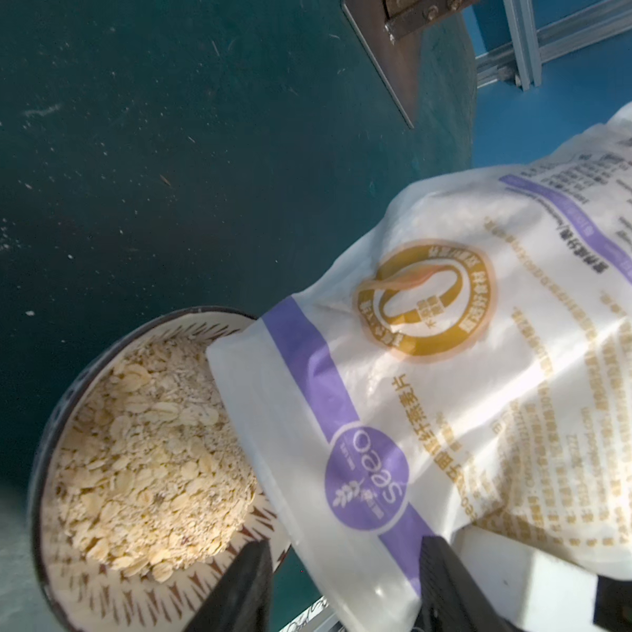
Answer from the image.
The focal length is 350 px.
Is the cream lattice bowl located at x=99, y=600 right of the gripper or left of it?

Left

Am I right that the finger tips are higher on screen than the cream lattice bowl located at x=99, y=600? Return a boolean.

True

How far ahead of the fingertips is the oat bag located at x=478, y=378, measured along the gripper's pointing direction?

2.4 cm

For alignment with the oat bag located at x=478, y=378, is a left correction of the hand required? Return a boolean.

False

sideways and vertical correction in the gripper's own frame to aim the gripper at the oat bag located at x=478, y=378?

3.8 cm to the right, 3.3 cm up

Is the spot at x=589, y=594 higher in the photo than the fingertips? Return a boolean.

False

